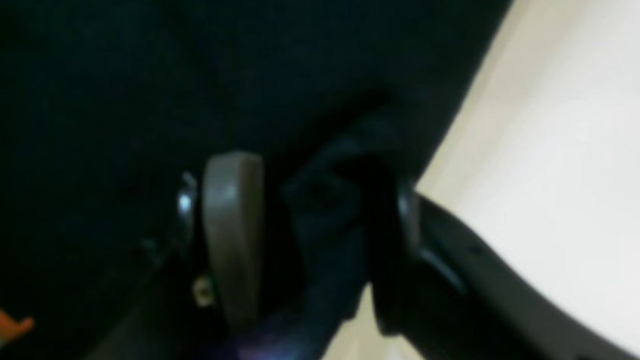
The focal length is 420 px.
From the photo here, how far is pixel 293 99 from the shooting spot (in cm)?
12.8

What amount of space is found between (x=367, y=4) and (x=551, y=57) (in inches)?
2.54

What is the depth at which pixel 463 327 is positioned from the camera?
71mm

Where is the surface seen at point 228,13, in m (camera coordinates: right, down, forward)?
(-0.028, -0.051, 0.133)

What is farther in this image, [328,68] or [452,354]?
[328,68]

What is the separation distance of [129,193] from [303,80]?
67 mm

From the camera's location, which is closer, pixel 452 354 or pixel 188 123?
pixel 452 354

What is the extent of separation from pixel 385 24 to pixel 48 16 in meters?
0.110

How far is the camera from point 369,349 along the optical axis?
0.141 metres

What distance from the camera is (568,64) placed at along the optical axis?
0.466ft

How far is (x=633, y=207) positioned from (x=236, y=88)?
13.3 cm

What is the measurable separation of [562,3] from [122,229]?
162mm

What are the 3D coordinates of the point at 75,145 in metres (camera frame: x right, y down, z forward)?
(-0.082, -0.011, 0.140)

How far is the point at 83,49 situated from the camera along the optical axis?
0.461ft

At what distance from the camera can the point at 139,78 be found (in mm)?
138

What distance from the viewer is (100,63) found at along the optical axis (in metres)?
0.140

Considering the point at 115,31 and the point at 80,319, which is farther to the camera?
the point at 115,31

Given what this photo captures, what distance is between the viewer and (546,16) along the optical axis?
0.144 m

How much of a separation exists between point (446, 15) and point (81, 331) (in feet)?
0.393

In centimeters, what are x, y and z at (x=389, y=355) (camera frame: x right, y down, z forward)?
(2.4, 6.0, 14.0)

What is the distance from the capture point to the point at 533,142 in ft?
0.463
